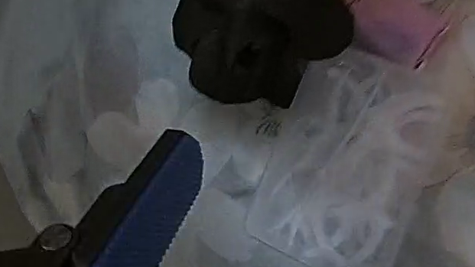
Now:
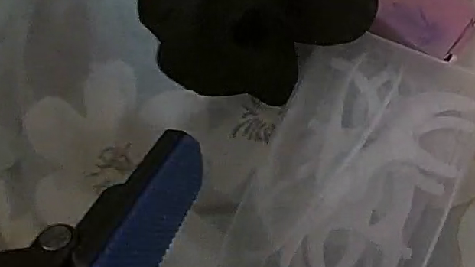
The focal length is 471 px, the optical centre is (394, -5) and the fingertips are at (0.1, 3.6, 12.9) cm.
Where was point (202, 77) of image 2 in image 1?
[222, 91]
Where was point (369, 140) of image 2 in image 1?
[355, 134]
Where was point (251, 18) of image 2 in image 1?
[249, 46]
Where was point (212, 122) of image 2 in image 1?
[241, 122]
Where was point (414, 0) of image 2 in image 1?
[390, 17]
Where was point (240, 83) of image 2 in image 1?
[254, 93]
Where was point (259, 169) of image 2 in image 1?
[273, 159]
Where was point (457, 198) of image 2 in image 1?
[431, 179]
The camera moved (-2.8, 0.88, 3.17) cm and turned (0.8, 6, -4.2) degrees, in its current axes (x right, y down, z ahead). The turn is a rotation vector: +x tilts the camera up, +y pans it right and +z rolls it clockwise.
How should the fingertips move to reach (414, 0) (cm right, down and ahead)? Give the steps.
In image 1: (390, 17)
Lens distortion: small
With the camera's turn undone = (390, 17) rotated by (-0.8, -6, 4.2) degrees = (339, 22)
Shift in x = 339 - 414 = -75 px
Pixels from centre = 339 - 394 = -55 px
Depth = (focal length × move right - pixels from centre × move ahead) / shift = (471 × (-2.8) - (-55) × 3.17) / (-75) = (-1318.8 - (-174.35)) / (-75) = -1144.45 / (-75) = 15.3 cm
Right of the camera = (x - centre x) × depth / focal length = (414 - 394) × 15.3 / 471 = 0.6 cm
Down from the camera = (y - centre y) × depth / focal length = (0 - (-5)) × 15.3 / 471 = 0.2 cm
From the fingertips = (right, down, depth) - fingertips = (0.6, 0.2, 15.3) - (0.1, 3.6, 12.9) = (0.5, -3.4, 2.4) cm
Between the fingers? no
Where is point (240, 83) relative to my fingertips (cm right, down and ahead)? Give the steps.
In image 1: (254, 93)
Lens distortion: small
With the camera's turn undone = (254, 93) rotated by (-0.8, -6, 4.2) degrees = (190, 91)
Shift in x = 190 - 240 = -50 px
Pixels from centre = 190 - 394 = -204 px
Depth = (focal length × move right - pixels from centre × move ahead) / shift = (471 × (-2.8) - (-204) × 3.17) / (-50) = (-1318.8 - (-646.68)) / (-50) = -672.12 / (-50) = 13.4 cm
Right of the camera ≈ -4.7 cm
Down from the camera ≈ 2.7 cm
From the fingertips = (right, down, depth) - fingertips = (-4.7, 2.7, 13.4) - (0.1, 3.6, 12.9) = (-4.8, -0.9, 0.5) cm
Between the fingers? maybe
